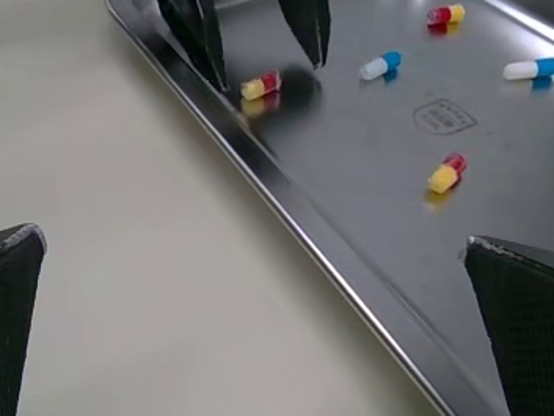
How much distance separates the camera from the surface at (358,303), in millimeters?
166 millimetres
Distance from camera to the surface at (240,240) minus distance to the surface at (355,383): what is it, in millimeters?
38 millimetres
Between the surface at (355,383) and the surface at (539,374), how far is it, in millimeters?
92 millimetres
What distance separates the surface at (135,248) from the camera, in millimeters?
206 millimetres
Guess how far the surface at (504,47) is from the lens. Give it in millimeters.
302 millimetres
How far off is the surface at (539,374) from whoever took this picture, in millimeters?
86 millimetres
How far off is the surface at (14,90) from whoever took this picture, in millimeters?
272 millimetres
Calculate the distance from the surface at (135,248) to the surface at (14,90). Give it in millimeters.
120 millimetres
